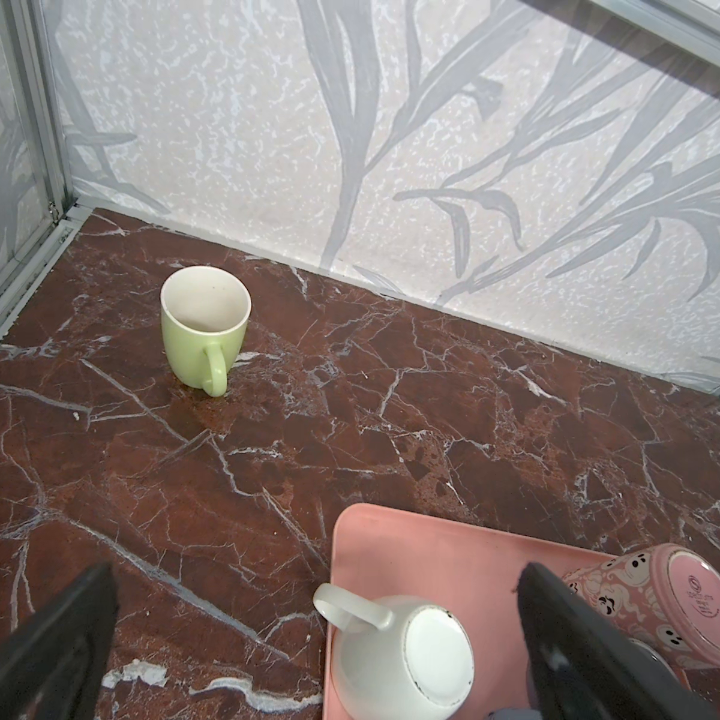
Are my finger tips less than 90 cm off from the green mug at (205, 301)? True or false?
true
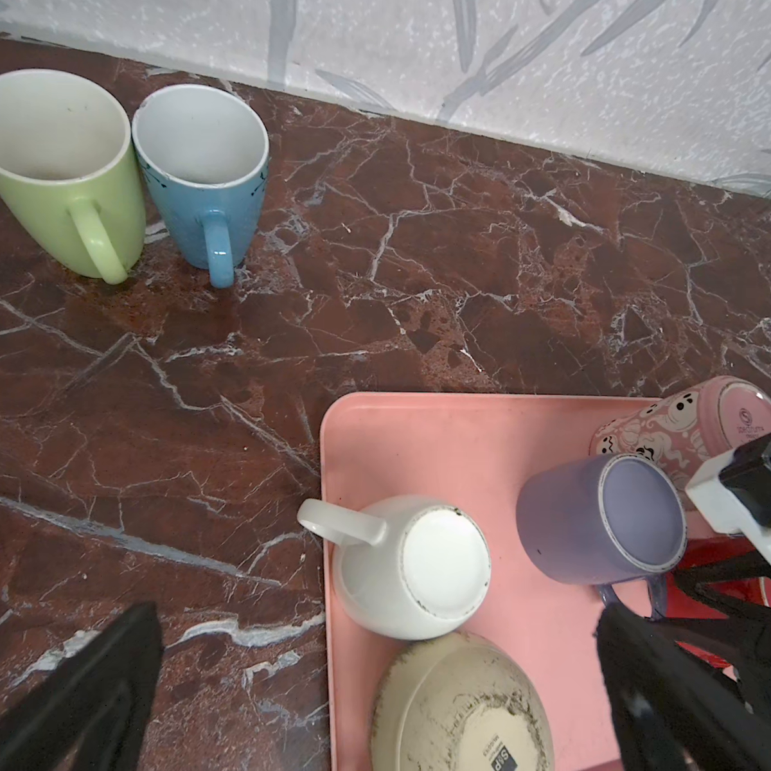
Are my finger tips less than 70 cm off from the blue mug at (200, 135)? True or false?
true
